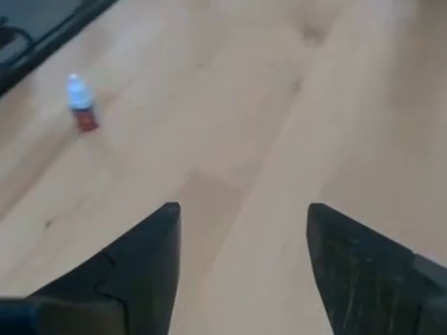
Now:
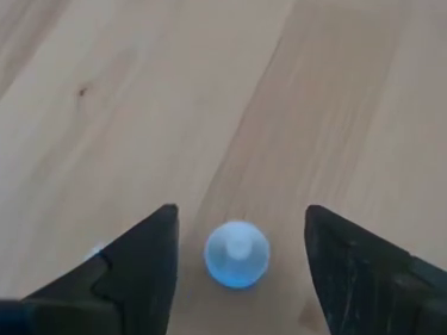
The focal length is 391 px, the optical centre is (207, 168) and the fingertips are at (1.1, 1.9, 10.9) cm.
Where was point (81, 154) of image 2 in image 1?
[41, 263]
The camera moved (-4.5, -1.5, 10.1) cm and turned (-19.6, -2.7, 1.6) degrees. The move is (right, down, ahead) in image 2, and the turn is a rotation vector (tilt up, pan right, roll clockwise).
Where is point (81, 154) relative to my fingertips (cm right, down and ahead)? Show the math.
In image 1: (41, 263)
Lens distortion: small, but the shift is too small to rely on once the turn is undone
Depth: about 14.7 cm
Right of the camera = (x - centre x) * depth / focal length = (81 - 207) * 14.7 / 391 = -4.7 cm
Down from the camera = (y - centre y) * depth / focal length = (154 - 168) * 14.7 / 391 = -0.5 cm
From the fingertips = (right, down, depth) - fingertips = (-4.7, -0.5, 14.7) - (1.1, 1.9, 10.9) = (-5.8, -2.4, 3.8) cm
Between the fingers? no
